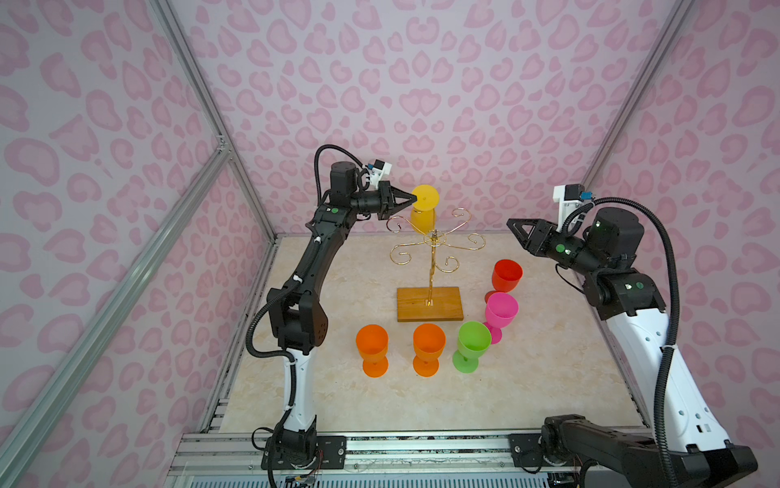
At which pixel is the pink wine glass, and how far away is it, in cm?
(501, 310), 82.0 cm
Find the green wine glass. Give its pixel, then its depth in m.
(474, 340), 0.823 m
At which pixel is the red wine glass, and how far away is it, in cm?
(506, 274), 91.6 cm
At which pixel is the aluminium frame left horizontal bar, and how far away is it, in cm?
(207, 175), 83.3 cm
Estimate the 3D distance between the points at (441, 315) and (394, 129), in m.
0.604
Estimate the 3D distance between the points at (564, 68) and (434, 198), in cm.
50.1
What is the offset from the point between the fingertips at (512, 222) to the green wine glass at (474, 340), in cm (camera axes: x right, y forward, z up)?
-4.4, 16.3, -30.0
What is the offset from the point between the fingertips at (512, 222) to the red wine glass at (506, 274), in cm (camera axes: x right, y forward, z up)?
7.5, 25.6, -12.6
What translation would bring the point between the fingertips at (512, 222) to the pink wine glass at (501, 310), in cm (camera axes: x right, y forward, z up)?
2.7, 16.1, -21.9
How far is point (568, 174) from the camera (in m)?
1.069
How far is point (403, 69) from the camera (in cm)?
82.6
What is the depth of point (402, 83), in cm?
85.0
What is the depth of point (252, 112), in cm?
89.0
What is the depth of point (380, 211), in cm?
76.2
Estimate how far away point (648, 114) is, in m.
0.836
